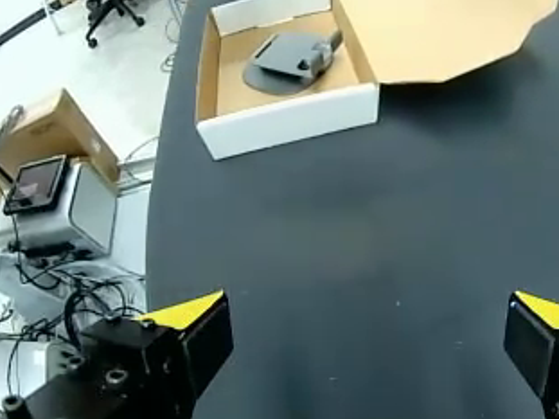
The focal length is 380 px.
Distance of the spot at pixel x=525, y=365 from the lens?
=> About 3.3 inches
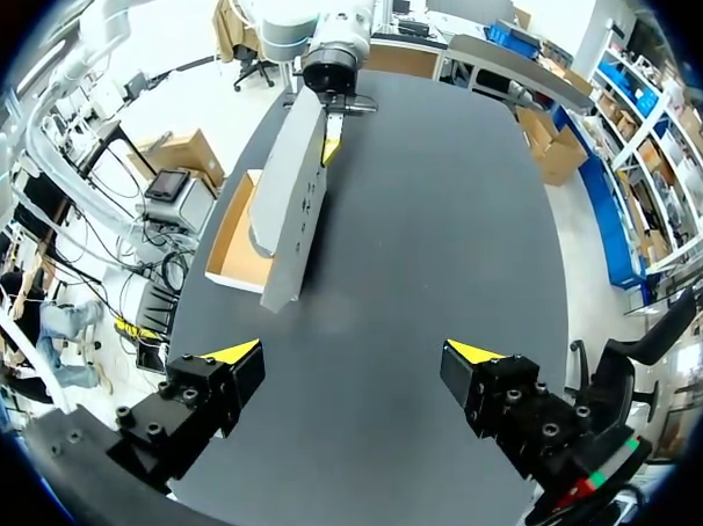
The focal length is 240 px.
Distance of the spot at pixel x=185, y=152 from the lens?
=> About 39.4 inches
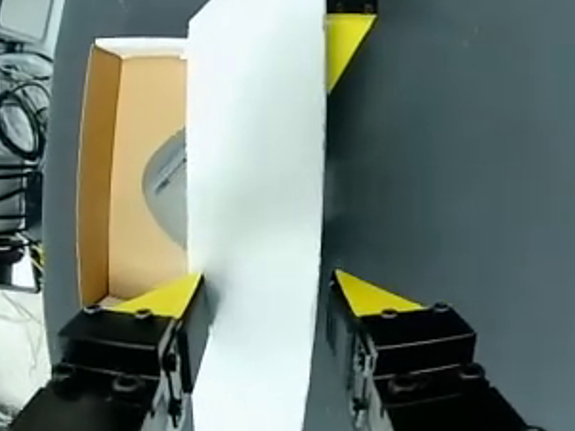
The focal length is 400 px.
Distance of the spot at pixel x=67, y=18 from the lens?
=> About 10.2 inches
